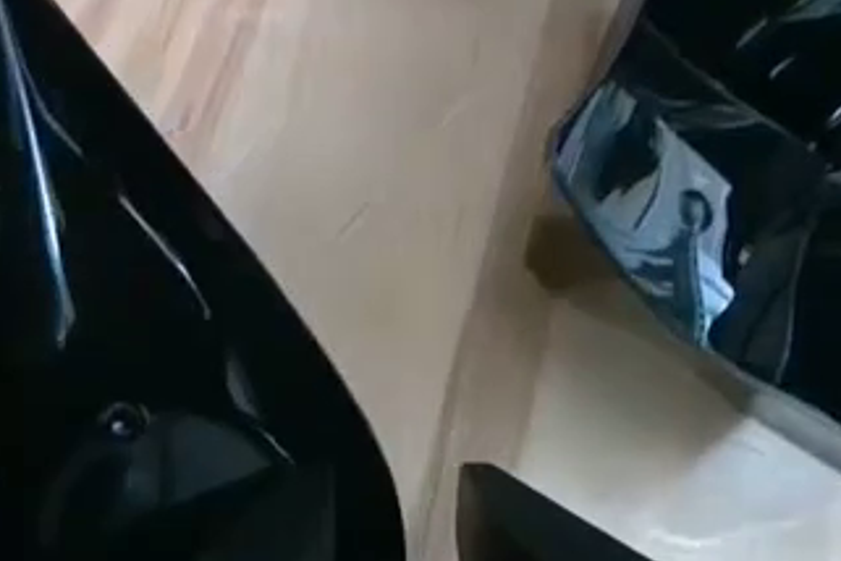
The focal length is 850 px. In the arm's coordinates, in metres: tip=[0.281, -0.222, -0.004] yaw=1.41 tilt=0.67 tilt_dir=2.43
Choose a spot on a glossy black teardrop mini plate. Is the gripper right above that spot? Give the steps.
Glossy black teardrop mini plate: pixel (145, 381)
Going straight down, the gripper lands at: (391, 508)
Gap right in the picture ≈ -0.034 m
Gap up in the picture ≈ 0.015 m
Picture right, in the arm's axes = (cos(yaw), sin(yaw)) = (cos(1.41), sin(1.41)) = (0.160, 0.987)
Picture up, in the arm's axes = (-sin(yaw), cos(yaw)) = (-0.987, 0.160)
Move = gap right × picture right + gap up × picture up = -0.034 × (0.160, 0.987) + 0.015 × (-0.987, 0.160) = (-0.020, -0.031) m
Goal = tip + move = (0.281, -0.222) + (-0.020, -0.031) = (0.261, -0.253) m
Distance to move = √((-0.020)² + (-0.031)²) = 0.037 m
Lined up (within 0.02 m)? 0.037 ≥ 0.02, so no
